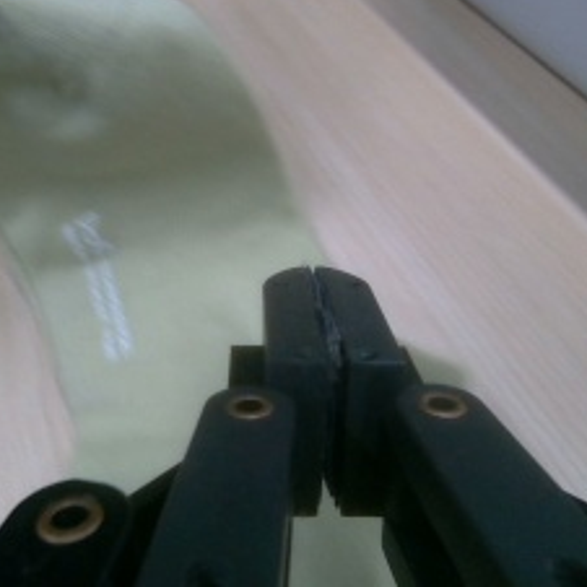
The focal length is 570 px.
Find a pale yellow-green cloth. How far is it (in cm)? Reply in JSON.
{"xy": [170, 263], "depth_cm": 16.5}
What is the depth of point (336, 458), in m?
0.076
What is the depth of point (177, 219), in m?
0.170
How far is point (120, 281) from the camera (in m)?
0.163
